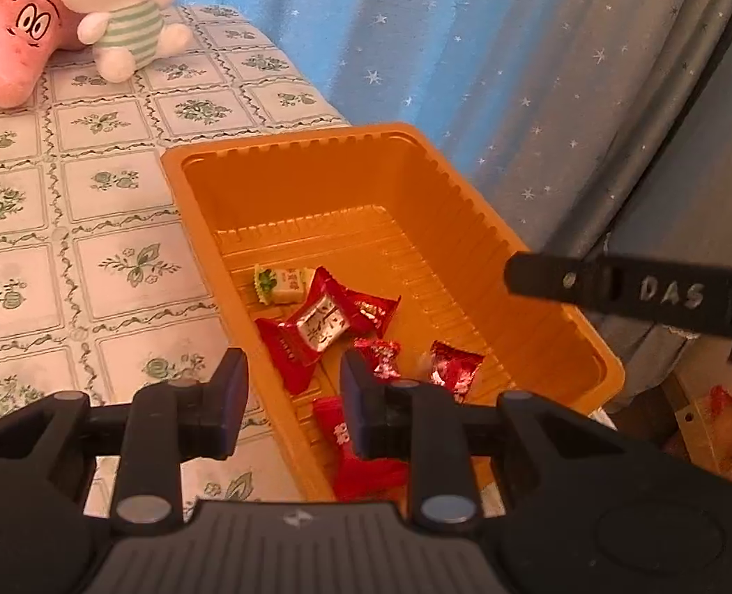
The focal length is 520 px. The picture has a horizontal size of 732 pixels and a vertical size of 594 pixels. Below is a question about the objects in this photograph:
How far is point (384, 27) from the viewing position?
0.79 metres

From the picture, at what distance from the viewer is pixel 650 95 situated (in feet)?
3.20

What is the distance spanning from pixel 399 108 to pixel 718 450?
1080 mm

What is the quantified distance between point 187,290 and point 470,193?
0.21 meters

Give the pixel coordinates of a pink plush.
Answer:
[11, 17]

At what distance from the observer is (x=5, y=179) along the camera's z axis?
331 millimetres

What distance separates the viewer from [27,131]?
371 millimetres

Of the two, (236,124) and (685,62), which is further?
(685,62)

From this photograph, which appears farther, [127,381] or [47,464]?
[127,381]

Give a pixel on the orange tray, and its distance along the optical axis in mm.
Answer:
(457, 205), 384 mm

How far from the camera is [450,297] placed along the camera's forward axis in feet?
1.29

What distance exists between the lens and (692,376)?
1.19m

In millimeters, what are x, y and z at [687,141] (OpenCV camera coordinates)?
(727, -313, 961)

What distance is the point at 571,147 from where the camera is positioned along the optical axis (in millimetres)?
1057

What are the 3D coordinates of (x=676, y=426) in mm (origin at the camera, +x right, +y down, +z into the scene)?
(827, 362, 1175)

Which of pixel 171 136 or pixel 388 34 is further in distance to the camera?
pixel 388 34

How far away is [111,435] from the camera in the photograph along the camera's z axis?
0.09 meters

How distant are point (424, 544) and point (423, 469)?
0.68 inches

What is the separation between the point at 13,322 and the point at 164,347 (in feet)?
0.33
